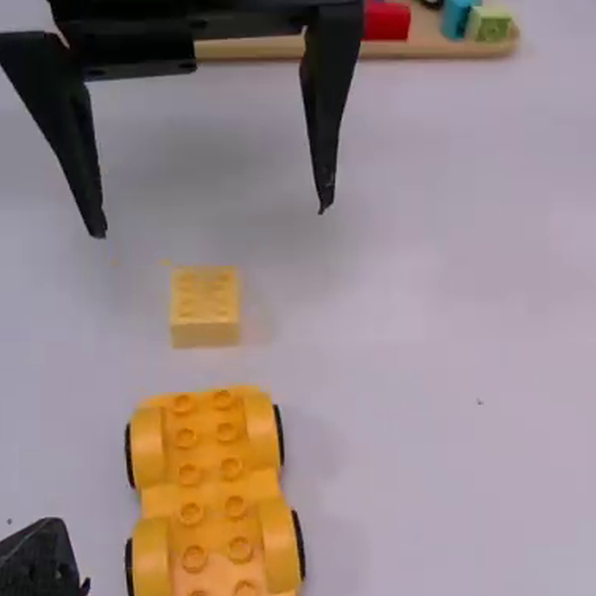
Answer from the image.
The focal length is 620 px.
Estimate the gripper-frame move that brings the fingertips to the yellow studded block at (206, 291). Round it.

Go 8 cm to the left, 4 cm down and 21 cm forward.

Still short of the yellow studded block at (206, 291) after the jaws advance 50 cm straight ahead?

No.

